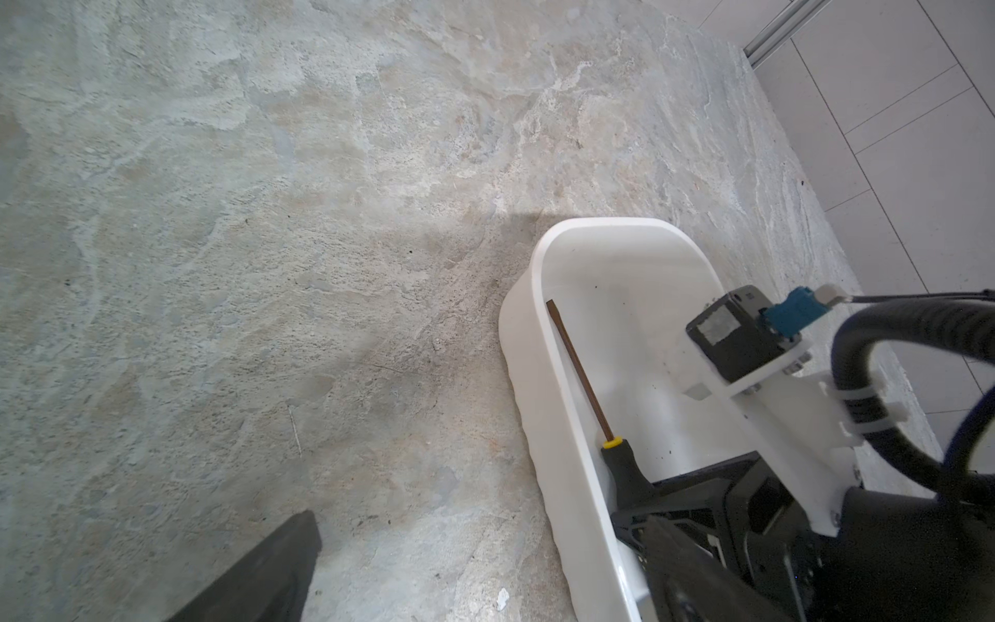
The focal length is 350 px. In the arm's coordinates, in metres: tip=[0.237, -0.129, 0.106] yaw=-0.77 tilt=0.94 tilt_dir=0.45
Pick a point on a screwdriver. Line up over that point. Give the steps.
Screwdriver: pixel (634, 489)
Going straight down, the gripper lands at: (410, 492)
Offset right in the picture: about 0.136 m
Offset up in the picture: about -0.001 m
Picture right, in the arm's axes = (cos(yaw), sin(yaw)) = (cos(-0.77), sin(-0.77)) = (0.718, -0.696)
Picture up, in the arm's axes = (-sin(yaw), cos(yaw)) = (0.696, 0.718)
Move = offset right * picture right + offset up * picture up = 0.136 * (0.718, -0.696) + (-0.001) * (0.696, 0.718) = (0.097, -0.095) m
Goal = tip + move = (0.237, -0.129) + (0.097, -0.095) = (0.334, -0.224) m
Distance to move = sqrt(0.097^2 + (-0.095)^2) = 0.136 m
Already lined up (within 0.02 m)? 0.136 >= 0.02, so no
